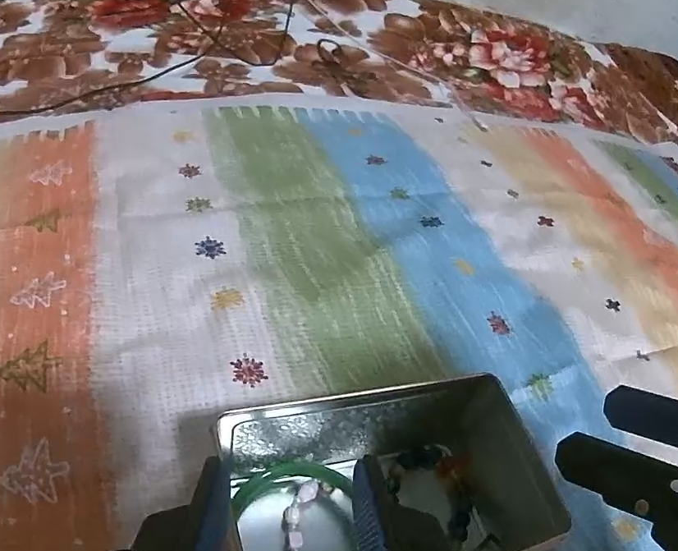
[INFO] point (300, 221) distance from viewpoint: 41.1 centimeters.
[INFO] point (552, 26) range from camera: 99.9 centimeters.
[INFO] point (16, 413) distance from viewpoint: 23.3 centimeters.
